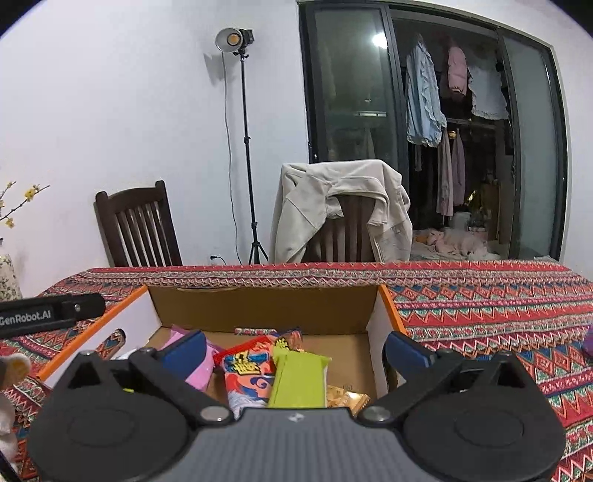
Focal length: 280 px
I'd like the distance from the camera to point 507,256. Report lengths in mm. 1946 mm
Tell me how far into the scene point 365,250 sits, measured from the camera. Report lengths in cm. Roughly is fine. 110 cm
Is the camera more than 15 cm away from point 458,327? Yes
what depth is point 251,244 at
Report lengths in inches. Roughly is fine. 72 in
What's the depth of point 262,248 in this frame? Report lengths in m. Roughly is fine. 1.85 m
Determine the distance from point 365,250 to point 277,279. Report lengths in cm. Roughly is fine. 67 cm
